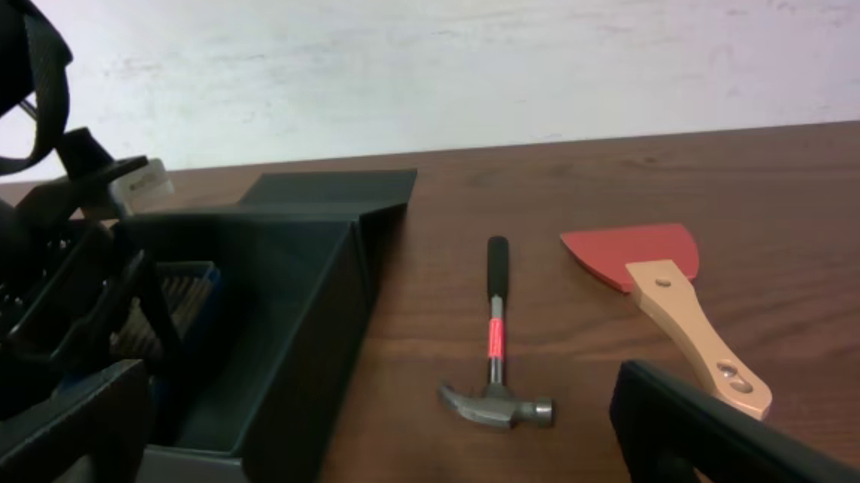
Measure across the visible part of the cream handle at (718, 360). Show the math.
Actual size ≈ 12.5 cm
Edge pixels: (639, 263), (764, 417)
Size in the image = √((764 − 639)² + (417 − 263)²) = 198 px
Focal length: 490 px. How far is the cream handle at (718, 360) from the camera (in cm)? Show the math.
Depth = focal length × actual size ÷ size in the image = 490 × 12.5 ÷ 198 = 30.9 cm
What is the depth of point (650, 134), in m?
0.57
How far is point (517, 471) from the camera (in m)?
0.25
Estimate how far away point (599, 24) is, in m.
0.51
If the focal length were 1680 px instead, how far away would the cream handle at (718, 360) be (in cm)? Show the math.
Depth = focal length × actual size ÷ size in the image = 1680 × 12.5 ÷ 198 = 106.1 cm
